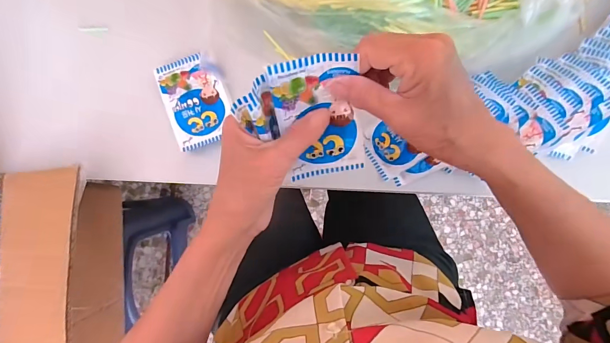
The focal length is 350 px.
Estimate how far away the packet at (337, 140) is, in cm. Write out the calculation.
Opposite edges: (310, 55), (330, 173)
Real span ≈ 9.3 cm
Span in the image = √((330 - 310)² + (173 - 55)²) = 120 px
Depth = focal length × real span / span in the image = 350 × 9.3 / 120 = 27.1 cm
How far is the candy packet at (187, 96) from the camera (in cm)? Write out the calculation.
Opposite edges: (181, 58), (211, 143)
Real span ≈ 10.3 cm
Span in the image = √((211 - 181)² + (143 - 58)²) = 90 px
Depth = focal length × real span / span in the image = 350 × 10.3 / 90 = 40.1 cm
